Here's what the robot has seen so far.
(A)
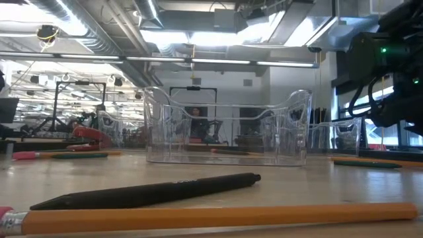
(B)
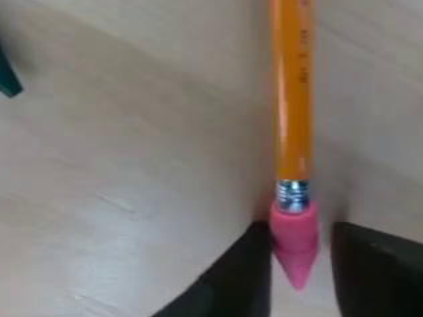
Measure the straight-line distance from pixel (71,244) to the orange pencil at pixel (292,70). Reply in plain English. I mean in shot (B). Taking depth into account, pixel (71,244) and the orange pencil at pixel (292,70) are 68 mm apart.
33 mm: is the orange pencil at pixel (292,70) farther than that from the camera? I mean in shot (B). Yes
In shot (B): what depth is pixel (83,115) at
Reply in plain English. Relative to the camera, pixel (83,115) sits at a depth of 91 mm.
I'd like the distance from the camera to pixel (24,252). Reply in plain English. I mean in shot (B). Pixel (24,252) lies at roughly 112 mm from the camera.
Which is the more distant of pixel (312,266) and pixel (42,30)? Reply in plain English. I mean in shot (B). Looking at pixel (312,266) and pixel (42,30), the one further back is pixel (312,266).
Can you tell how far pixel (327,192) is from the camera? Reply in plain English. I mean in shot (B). Measured from the camera, pixel (327,192) is 95 mm away.
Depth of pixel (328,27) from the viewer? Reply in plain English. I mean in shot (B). Measured from the camera, pixel (328,27) is 76 mm away.
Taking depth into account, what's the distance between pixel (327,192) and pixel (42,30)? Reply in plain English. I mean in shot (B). Going straight from pixel (327,192) to pixel (42,30) covers 65 mm.
